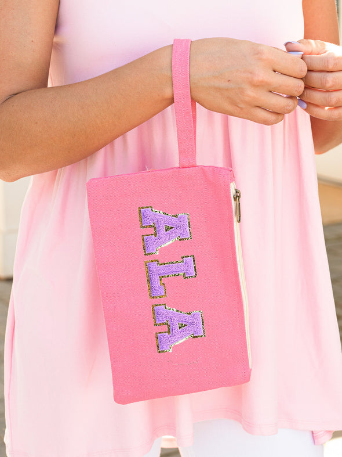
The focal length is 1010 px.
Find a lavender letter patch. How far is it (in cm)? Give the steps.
Pixel: (176, 326)
Edge pixels: (155, 324), (203, 323)
Span in pixels = sqrt((203 - 155)**2 + (324 - 323)**2) = 48 px
True span ~ 5.2 cm
Depth = focal length * true span / span in pixels = 1010 * 5.2 / 48 = 109.4 cm
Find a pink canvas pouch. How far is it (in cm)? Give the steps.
Pixel: (171, 269)
Edge pixels: (174, 42), (174, 393)
Span in pixels = 393 - 42 = 351 px
True span ~ 37.2 cm
Depth = focal length * true span / span in pixels = 1010 * 37.2 / 351 = 107.0 cm
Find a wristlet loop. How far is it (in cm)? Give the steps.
Pixel: (184, 104)
Edge pixels: (179, 40), (187, 166)
Span in pixels = sqrt((187 - 179)**2 + (166 - 40)**2) = 126 px
True span ~ 13.0 cm
Depth = focal length * true span / span in pixels = 1010 * 13.0 / 126 = 104.2 cm
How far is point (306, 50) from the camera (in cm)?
106.3
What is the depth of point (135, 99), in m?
1.047
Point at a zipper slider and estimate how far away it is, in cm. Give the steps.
Pixel: (237, 204)
Edge pixels: (237, 189), (239, 222)
Span in pixels = sqrt((239 - 237)**2 + (222 - 189)**2) = 33 px
True span ~ 3.5 cm
Depth = focal length * true span / span in pixels = 1010 * 3.5 / 33 = 107.1 cm
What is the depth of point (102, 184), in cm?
105.8
